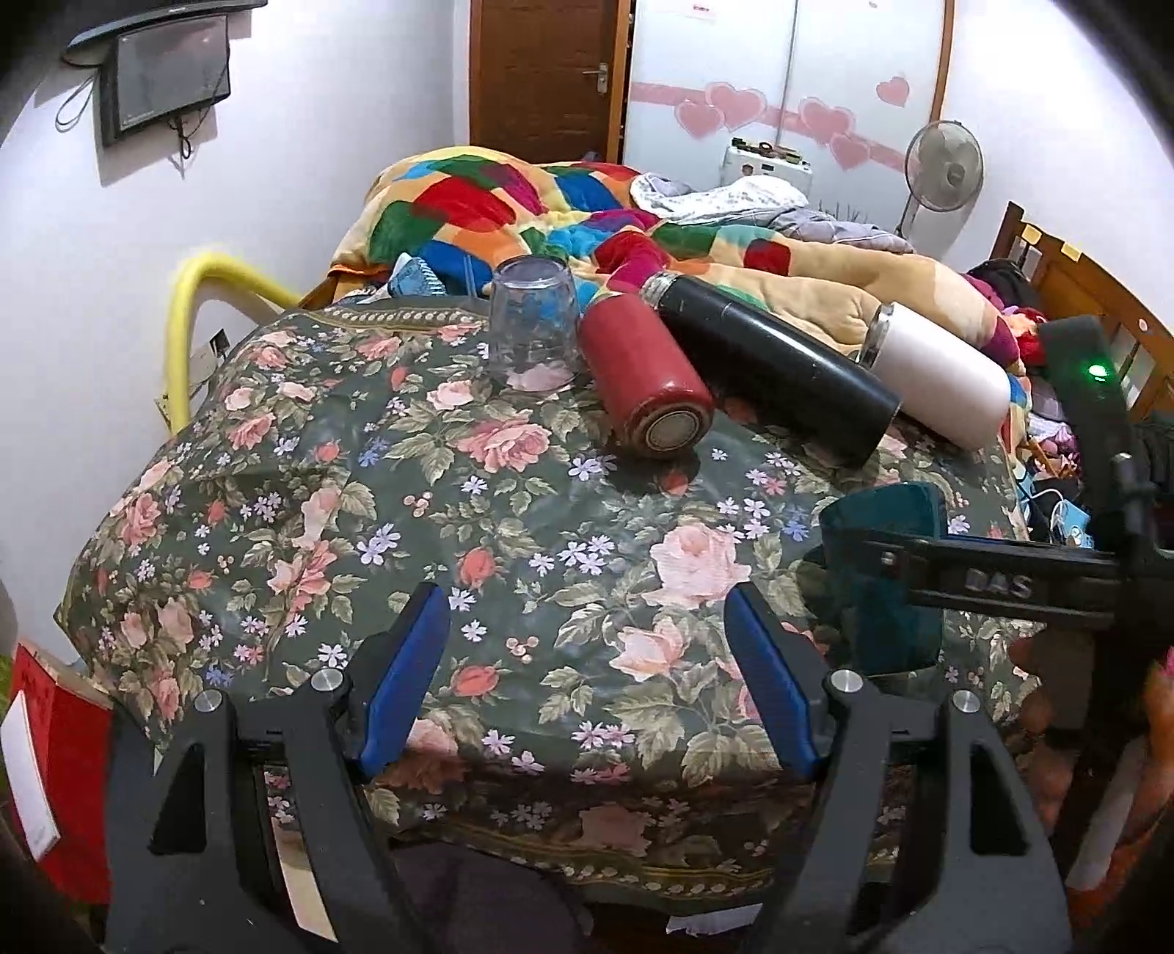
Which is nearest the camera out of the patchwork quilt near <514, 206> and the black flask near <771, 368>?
black flask
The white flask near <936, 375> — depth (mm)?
271
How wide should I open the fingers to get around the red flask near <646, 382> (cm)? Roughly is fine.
6
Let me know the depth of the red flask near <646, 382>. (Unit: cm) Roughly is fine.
25
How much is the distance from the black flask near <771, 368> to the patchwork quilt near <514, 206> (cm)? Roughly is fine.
64
